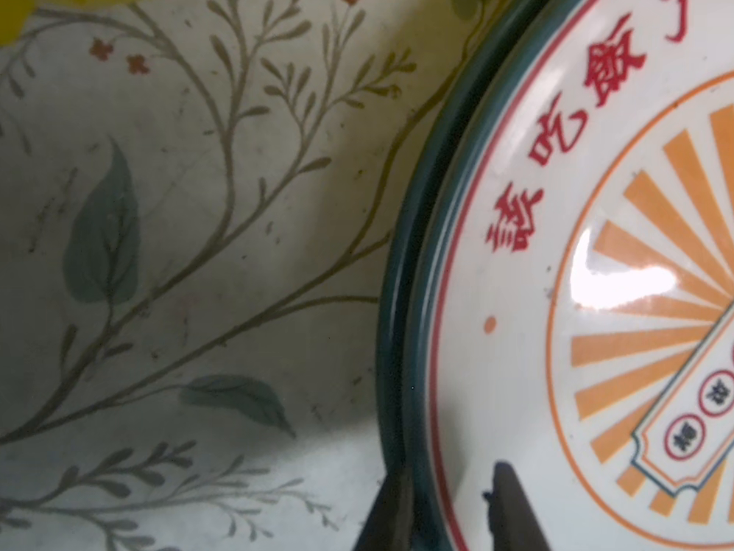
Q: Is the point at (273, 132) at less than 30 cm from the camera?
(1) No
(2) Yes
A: (2) Yes
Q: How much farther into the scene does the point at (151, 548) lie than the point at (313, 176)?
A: 2.2 cm
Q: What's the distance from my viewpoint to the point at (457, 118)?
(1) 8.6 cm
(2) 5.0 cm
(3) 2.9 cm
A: (1) 8.6 cm
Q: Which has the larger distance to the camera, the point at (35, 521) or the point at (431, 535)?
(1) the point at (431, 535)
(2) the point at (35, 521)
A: (2) the point at (35, 521)
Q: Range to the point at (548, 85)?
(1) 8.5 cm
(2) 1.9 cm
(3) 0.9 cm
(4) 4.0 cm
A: (1) 8.5 cm
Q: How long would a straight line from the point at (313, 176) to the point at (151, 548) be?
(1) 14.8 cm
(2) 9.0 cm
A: (2) 9.0 cm
